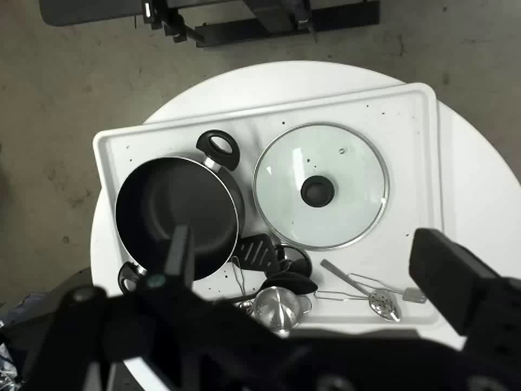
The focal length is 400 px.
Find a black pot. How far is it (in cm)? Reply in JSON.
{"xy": [182, 201], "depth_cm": 84.7}
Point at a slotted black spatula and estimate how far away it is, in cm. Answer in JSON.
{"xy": [258, 253], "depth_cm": 80.6}
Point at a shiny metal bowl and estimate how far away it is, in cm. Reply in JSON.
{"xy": [278, 308], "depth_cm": 75.3}
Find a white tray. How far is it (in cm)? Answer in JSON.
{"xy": [415, 163], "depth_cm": 69.4}
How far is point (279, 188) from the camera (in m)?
0.783
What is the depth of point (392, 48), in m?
1.324
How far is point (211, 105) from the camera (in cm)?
77.3
